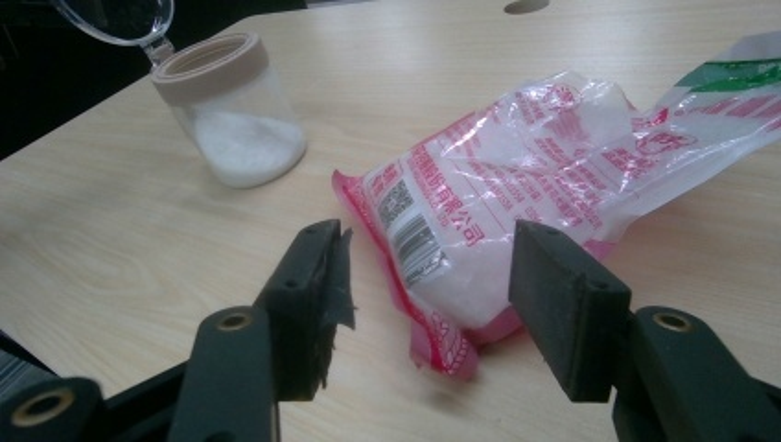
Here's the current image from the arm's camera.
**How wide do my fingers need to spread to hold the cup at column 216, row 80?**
73 millimeters.

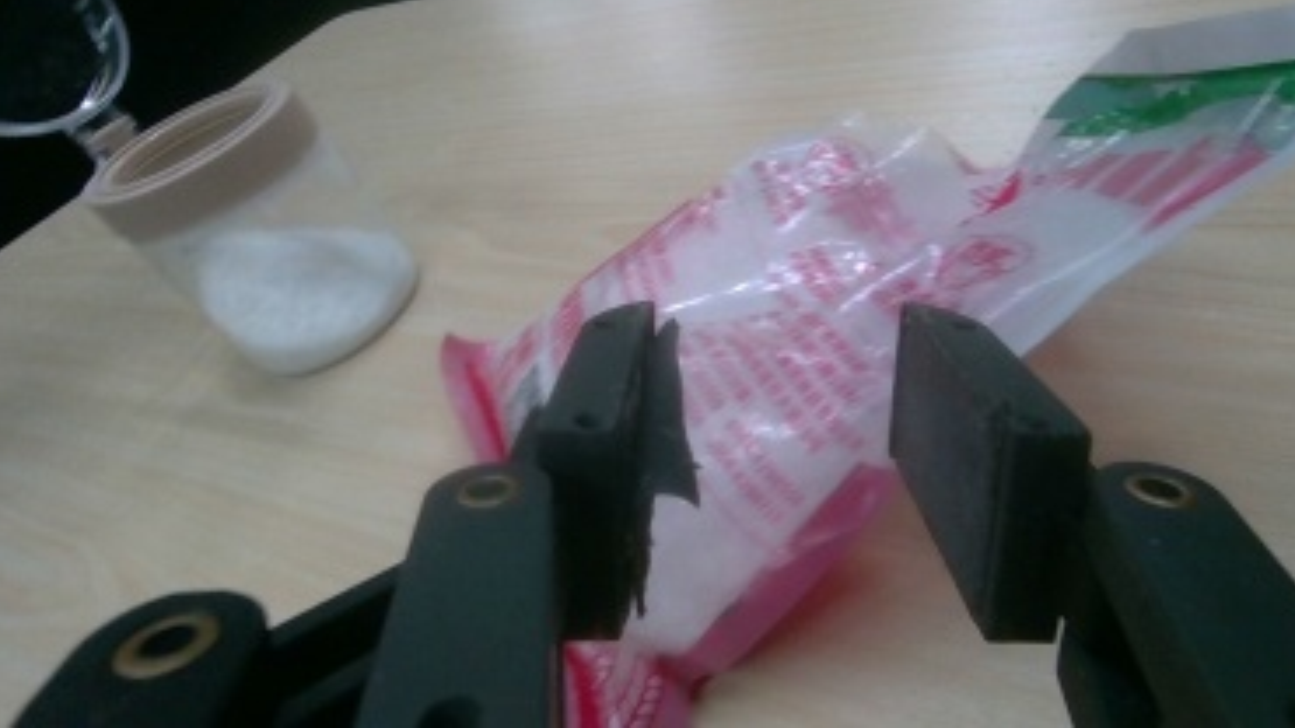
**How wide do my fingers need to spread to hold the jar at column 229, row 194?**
73 millimeters.

